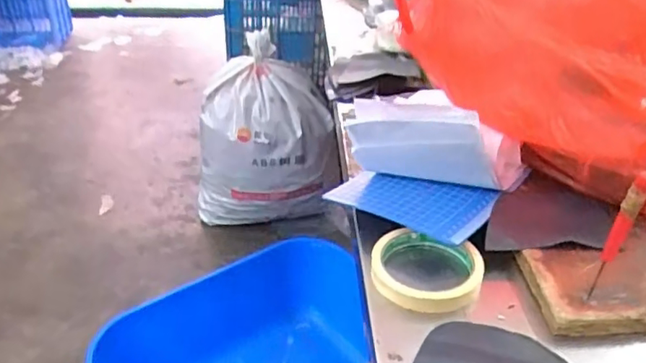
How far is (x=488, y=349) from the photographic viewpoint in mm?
413

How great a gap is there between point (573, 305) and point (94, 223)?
1.688m

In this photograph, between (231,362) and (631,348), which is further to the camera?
(231,362)

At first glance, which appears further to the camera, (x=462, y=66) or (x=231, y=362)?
(x=231, y=362)

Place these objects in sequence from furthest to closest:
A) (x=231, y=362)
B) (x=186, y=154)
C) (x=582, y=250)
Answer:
1. (x=186, y=154)
2. (x=231, y=362)
3. (x=582, y=250)

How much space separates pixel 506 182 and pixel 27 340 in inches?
53.17

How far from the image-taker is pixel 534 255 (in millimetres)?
489

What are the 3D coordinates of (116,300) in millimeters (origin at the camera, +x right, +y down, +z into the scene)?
(-542, 312, 1513)

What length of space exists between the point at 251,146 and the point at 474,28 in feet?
3.401

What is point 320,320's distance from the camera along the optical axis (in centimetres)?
139.6

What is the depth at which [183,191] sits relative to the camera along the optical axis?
74.67 inches

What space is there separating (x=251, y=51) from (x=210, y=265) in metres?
0.595

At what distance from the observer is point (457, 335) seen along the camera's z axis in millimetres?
428

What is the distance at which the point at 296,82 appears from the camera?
160.9 centimetres

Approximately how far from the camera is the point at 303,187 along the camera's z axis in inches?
63.68

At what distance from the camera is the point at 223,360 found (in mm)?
1279

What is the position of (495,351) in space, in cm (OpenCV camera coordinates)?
(12.4, 12.2, 41.3)

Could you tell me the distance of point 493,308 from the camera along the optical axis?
47.2 cm

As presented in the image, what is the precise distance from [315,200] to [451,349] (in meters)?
1.258

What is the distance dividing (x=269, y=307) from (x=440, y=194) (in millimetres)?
887

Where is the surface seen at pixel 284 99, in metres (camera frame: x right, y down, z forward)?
(-0.104, -0.221, 1.553)

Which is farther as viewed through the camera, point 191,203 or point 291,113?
point 191,203

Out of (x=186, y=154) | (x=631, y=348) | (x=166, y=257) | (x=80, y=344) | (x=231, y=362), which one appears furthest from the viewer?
(x=186, y=154)
